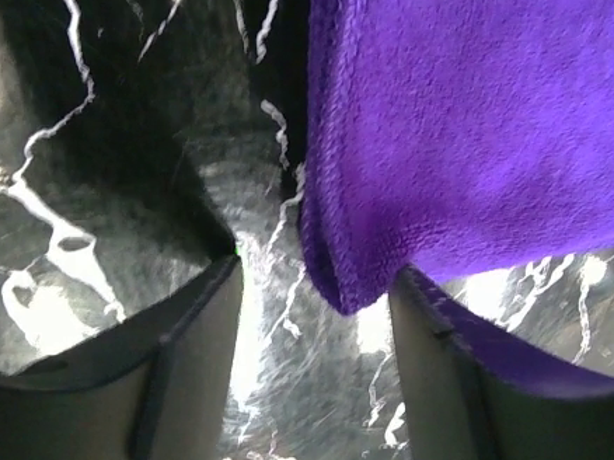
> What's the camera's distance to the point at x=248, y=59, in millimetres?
117 mm.
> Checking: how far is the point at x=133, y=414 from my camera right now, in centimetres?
6.8 cm.
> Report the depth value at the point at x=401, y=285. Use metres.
0.125 m.
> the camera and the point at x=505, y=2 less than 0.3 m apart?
Yes.
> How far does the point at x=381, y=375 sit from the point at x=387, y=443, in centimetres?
5.6 cm.
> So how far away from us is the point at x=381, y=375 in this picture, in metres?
0.215 m.
